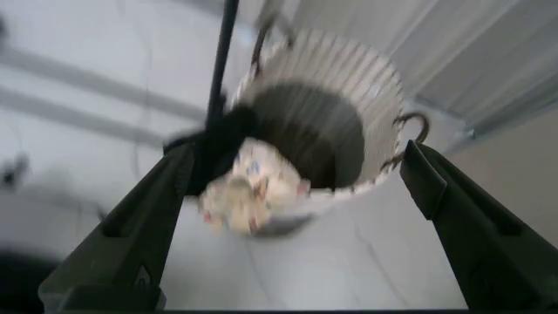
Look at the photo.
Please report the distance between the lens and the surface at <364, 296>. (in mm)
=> About 854mm from the camera.
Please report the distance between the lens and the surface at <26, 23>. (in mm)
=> About 828mm from the camera.
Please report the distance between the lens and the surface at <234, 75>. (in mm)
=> About 1015mm from the camera.
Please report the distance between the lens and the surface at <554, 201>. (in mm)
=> About 829mm from the camera.
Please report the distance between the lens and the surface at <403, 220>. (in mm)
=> About 1018mm from the camera.
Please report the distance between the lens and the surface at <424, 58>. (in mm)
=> About 1186mm from the camera.
